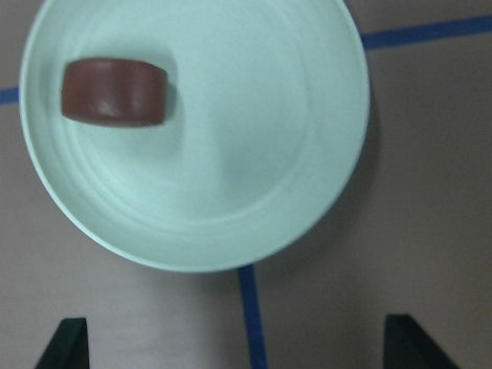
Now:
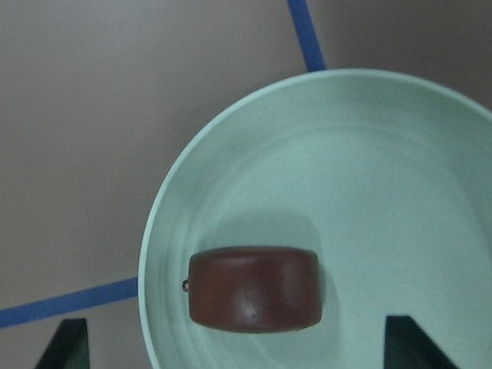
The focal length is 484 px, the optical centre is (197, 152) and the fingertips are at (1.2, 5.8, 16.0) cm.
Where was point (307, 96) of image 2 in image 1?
out of view
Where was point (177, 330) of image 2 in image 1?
[54, 126]
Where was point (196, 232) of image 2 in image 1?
[76, 49]
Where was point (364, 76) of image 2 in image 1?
out of view
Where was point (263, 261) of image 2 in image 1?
[118, 66]
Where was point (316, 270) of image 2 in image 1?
[164, 84]
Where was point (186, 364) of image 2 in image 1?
[58, 151]
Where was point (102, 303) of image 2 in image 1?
out of view
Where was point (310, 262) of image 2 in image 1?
[159, 76]
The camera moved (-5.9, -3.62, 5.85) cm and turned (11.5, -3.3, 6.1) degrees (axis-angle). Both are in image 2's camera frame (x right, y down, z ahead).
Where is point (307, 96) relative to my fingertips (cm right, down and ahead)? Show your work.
Same point in image 1: out of view, so can't triangulate
Depth by eye: about 24.2 cm
Right of the camera = (x - centre x) * depth / focal length = (307 - 197) * 24.2 / 484 = 5.5 cm
Down from the camera = (y - centre y) * depth / focal length = (96 - 152) * 24.2 / 484 = -2.8 cm
From the fingertips = (right, down, depth) - fingertips = (5.5, -2.8, 24.2) - (1.2, 5.8, 16.0) = (4.3, -8.6, 8.2) cm
Is that point where the fingertips would close? no
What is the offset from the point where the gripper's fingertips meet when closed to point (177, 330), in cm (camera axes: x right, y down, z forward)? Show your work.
Same point in image 1: (54, 126)
Lens distortion: small
With the camera's turn undone = (54, 126) rotated by (-11.5, 3.3, -6.1) degrees = (86, 237)
Shift in y = 237 - 330 = -93 px
Pixels from centre = 237 - 152 = 85 px
Depth = (focal length * move down - pixels from centre * move ahead) / shift = (484 * (-3.62) - 85 * 5.85) / (-93) = (-1752.08 - 497.25) / (-93) = -2249.33 / (-93) = 24.2 cm
Right of the camera = (x - centre x) * depth / focal length = (177 - 197) * 24.2 / 484 = -1.0 cm
Down from the camera = (y - centre y) * depth / focal length = (330 - 152) * 24.2 / 484 = 8.9 cm
From the fingertips = (right, down, depth) - fingertips = (-1.0, 8.9, 24.2) - (1.2, 5.8, 16.0) = (-2.2, 3.1, 8.2) cm
Is that point where the fingertips would close? no
